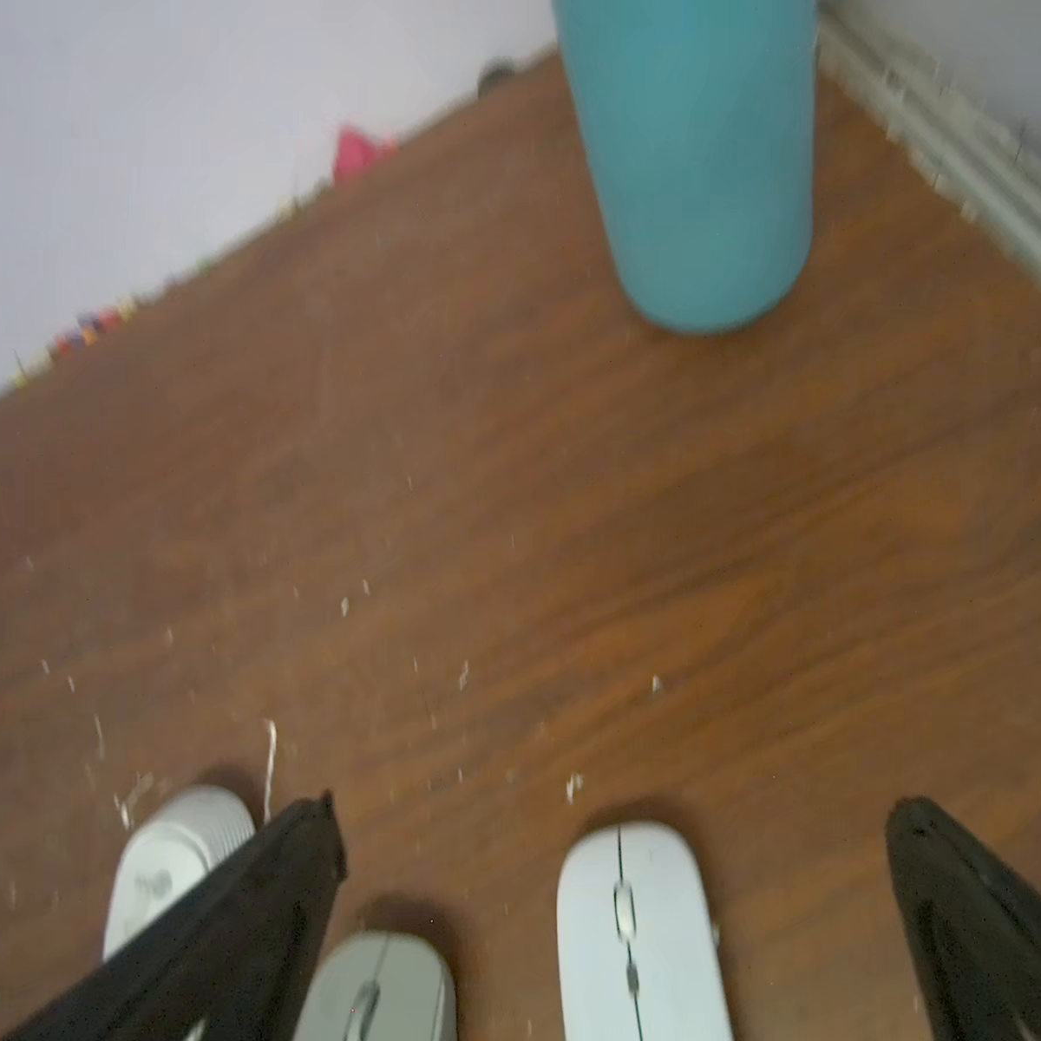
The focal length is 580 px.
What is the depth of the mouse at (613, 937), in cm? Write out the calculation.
Actual span ≈ 5.7 cm
Edge pixels: (558, 943), (712, 928)
Span in pixels = sqrt((712 - 558)^2 + (943 - 928)^2) = 155 px
Distance from the camera = focal length * actual span / span in pixels = 580 * 5.7 / 155 = 21.3 cm
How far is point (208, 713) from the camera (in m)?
0.306
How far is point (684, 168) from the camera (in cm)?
22.0
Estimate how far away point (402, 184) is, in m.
0.413
